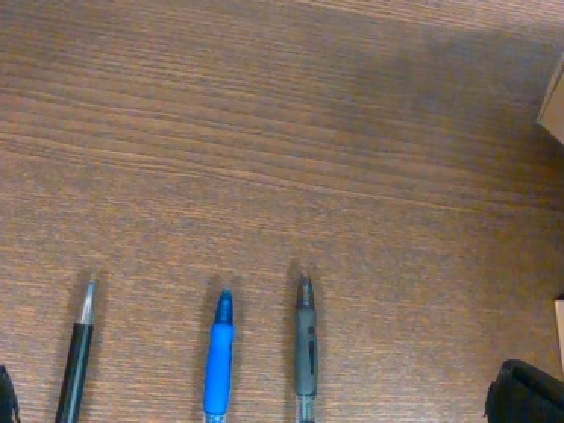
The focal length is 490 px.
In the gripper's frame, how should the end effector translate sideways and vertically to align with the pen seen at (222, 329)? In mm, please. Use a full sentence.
The sideways and vertical offset from the gripper's axis to the pen seen at (222, 329) is 17 mm to the left and 78 mm down.
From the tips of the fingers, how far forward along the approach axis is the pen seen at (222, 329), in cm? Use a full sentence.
Along where the gripper points, the separation between its tips and the pen seen at (222, 329) is 11.3 cm.
